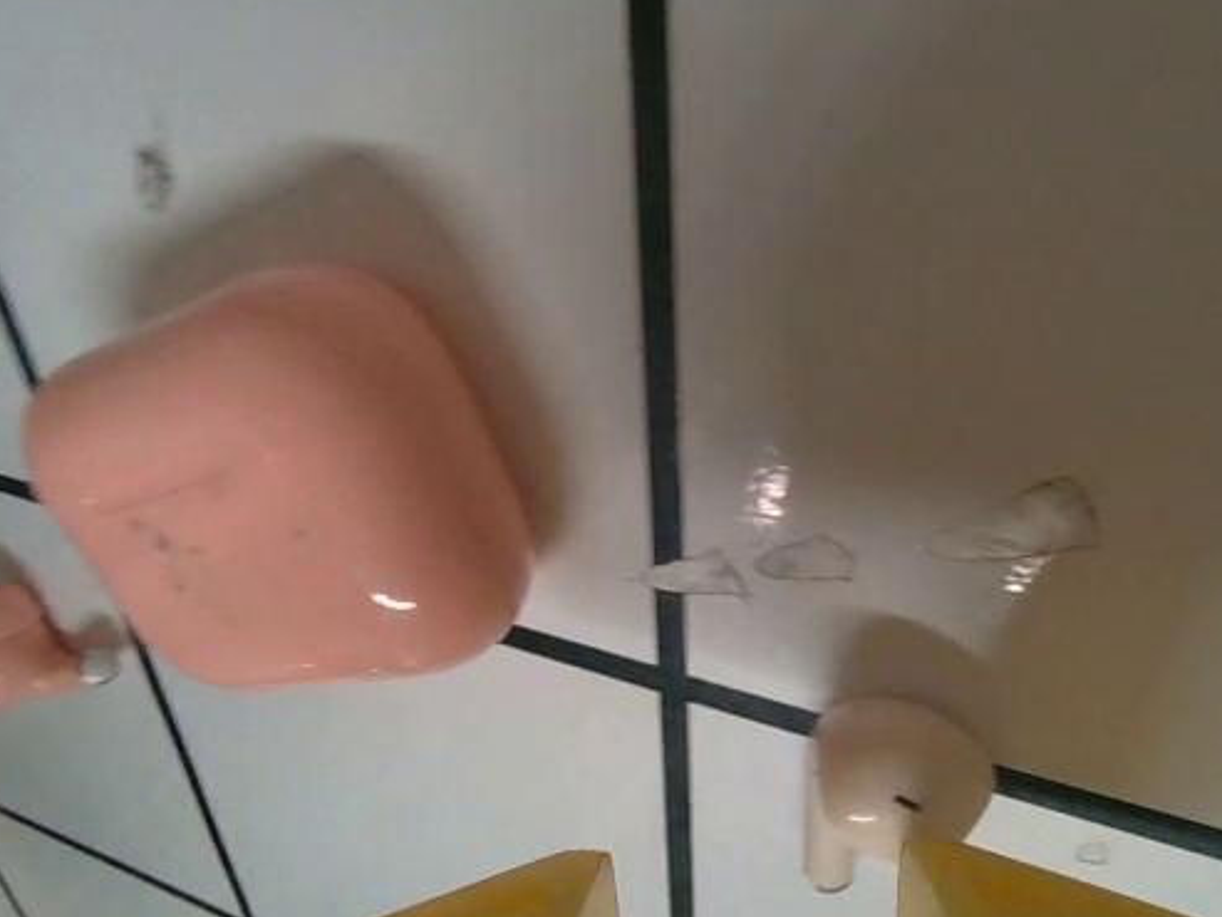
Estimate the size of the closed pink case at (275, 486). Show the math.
True size: about 4.2 cm
Endpoints: (187, 306), (370, 678)
Apparent size = sqrt((370 - 187)^2 + (678 - 306)^2) = 415 px
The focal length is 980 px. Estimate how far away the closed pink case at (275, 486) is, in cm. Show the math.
Distance from the camera = focal length * true size / apparent size = 980 * 4.2 / 415 = 9.9 cm
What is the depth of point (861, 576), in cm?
9.5
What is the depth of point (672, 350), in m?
0.09
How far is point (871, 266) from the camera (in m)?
0.08
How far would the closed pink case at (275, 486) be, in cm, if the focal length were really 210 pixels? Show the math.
Distance from the camera = focal length * true size / apparent size = 210 * 4.2 / 415 = 2.1 cm
